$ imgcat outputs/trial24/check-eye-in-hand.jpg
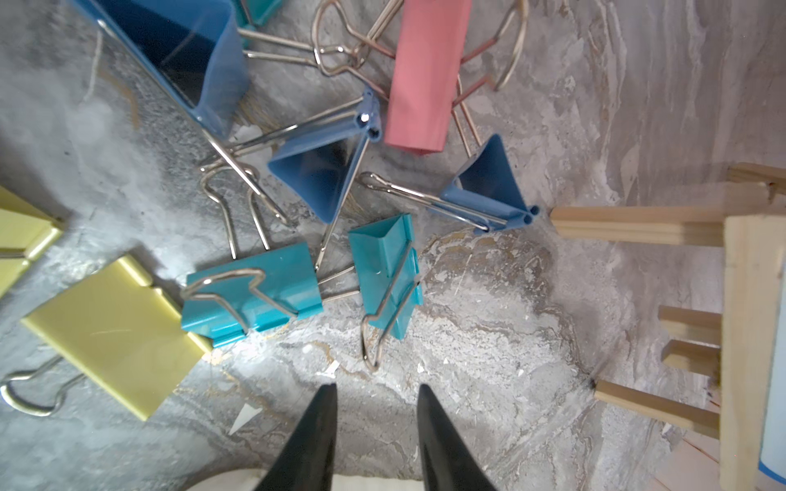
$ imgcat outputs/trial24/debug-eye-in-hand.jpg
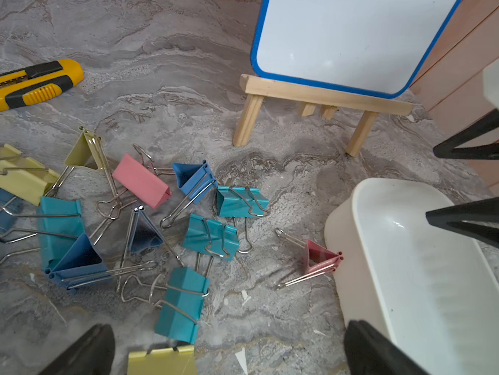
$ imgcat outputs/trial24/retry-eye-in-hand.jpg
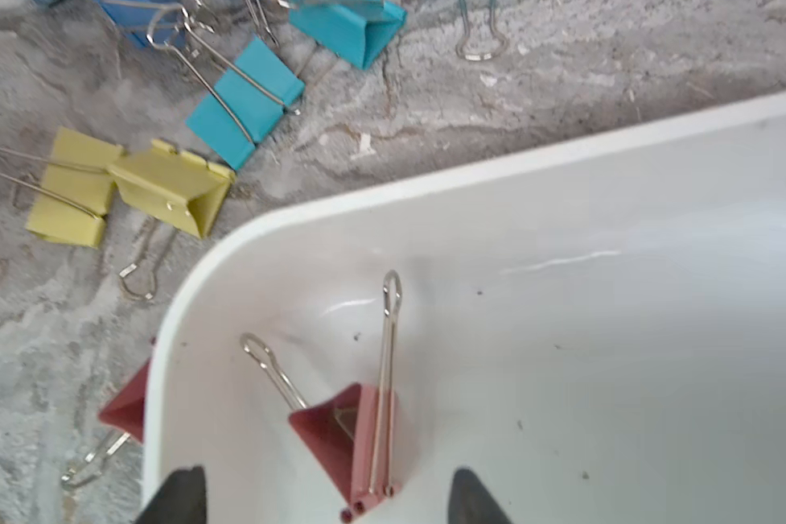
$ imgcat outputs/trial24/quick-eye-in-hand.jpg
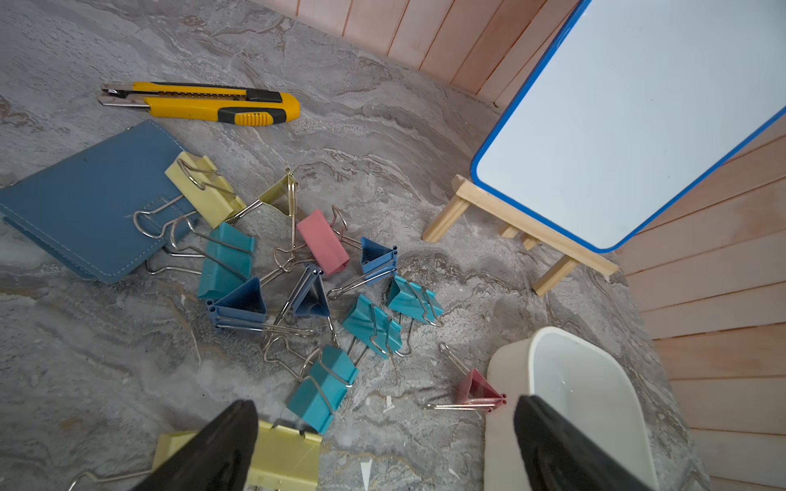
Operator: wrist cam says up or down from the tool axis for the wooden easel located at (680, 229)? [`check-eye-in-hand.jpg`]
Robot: up
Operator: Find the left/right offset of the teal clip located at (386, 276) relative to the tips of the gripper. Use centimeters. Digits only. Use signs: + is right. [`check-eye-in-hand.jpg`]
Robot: +0.3
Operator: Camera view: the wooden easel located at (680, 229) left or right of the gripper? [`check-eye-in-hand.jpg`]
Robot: right
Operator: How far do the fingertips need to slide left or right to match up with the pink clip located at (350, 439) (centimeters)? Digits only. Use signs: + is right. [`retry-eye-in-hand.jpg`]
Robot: +0.7
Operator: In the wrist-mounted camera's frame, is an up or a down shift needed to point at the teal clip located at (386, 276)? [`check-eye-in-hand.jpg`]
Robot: up
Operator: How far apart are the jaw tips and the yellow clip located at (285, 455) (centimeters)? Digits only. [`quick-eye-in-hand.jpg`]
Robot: 13.1
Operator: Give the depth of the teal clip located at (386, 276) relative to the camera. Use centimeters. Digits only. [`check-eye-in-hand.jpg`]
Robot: 13.0
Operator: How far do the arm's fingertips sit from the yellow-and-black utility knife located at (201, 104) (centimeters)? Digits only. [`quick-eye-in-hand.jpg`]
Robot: 27.5
